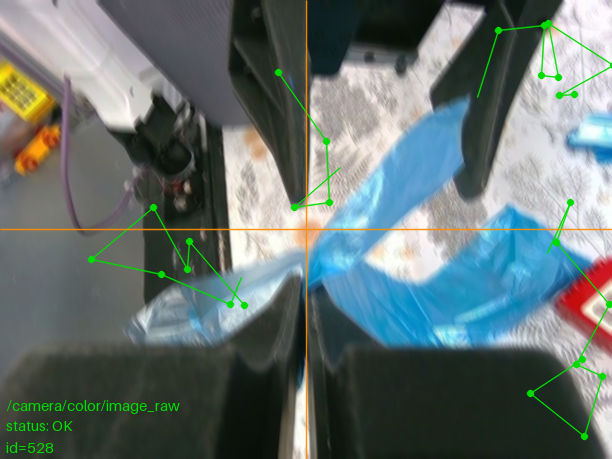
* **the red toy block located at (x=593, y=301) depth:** 13 inches
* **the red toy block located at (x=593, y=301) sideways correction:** right: 10 inches
